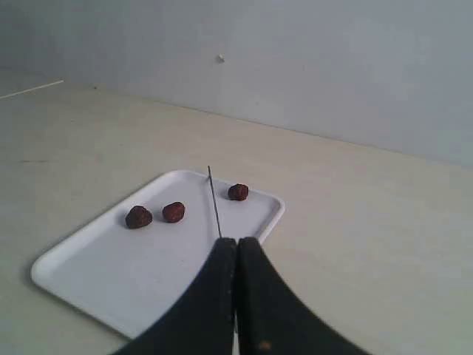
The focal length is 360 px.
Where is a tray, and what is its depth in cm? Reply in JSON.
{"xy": [123, 275], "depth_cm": 36.9}
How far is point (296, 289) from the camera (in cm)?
35.9
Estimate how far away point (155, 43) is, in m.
0.767
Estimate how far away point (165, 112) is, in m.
0.779
